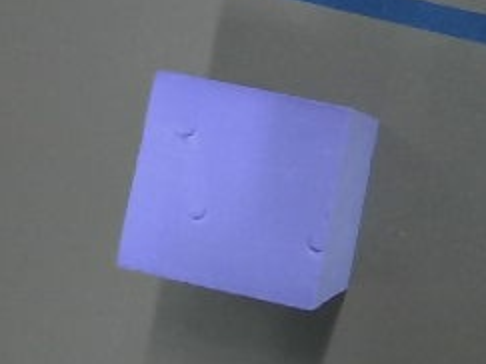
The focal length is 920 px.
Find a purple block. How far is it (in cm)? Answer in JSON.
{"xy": [249, 189], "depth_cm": 27.0}
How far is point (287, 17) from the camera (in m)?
0.332
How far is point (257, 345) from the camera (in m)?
0.329
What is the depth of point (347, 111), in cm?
26.8
